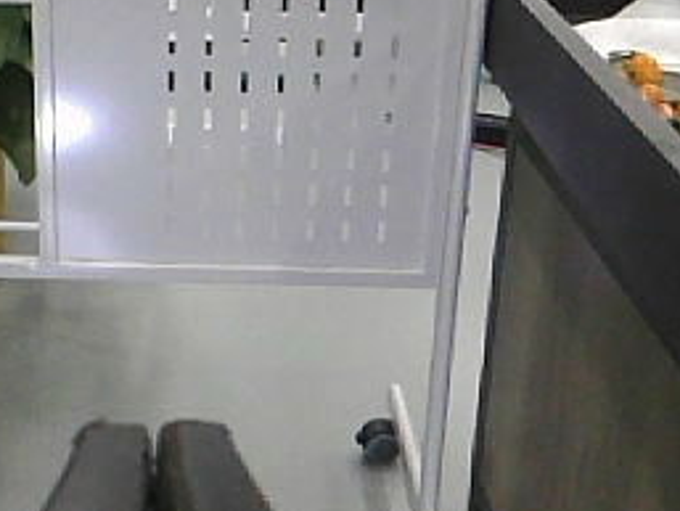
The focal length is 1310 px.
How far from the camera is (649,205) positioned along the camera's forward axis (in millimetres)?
907

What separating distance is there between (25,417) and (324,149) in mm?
761

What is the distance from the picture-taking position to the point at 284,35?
53.42 inches

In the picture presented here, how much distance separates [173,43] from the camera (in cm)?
135.2

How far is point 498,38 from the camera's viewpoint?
4.325 feet

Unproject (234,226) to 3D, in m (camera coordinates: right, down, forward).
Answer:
(-0.117, -0.031, 1.446)

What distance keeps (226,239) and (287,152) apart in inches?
4.83

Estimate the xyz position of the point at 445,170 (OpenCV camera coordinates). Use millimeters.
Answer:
(110, -90, 1414)

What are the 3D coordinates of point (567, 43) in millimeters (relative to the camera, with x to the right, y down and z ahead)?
(184, -174, 1105)

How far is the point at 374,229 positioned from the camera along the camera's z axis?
4.786 ft

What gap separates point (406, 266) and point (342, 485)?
0.459m

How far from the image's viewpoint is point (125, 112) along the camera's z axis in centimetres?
138.1

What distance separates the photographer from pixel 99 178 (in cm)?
141.2

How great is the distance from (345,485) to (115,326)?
1.885 feet

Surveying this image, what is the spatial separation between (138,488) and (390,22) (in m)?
1.287

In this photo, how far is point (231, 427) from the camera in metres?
1.933

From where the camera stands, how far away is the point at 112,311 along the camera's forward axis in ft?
7.390

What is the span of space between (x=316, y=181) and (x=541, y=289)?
26.8cm
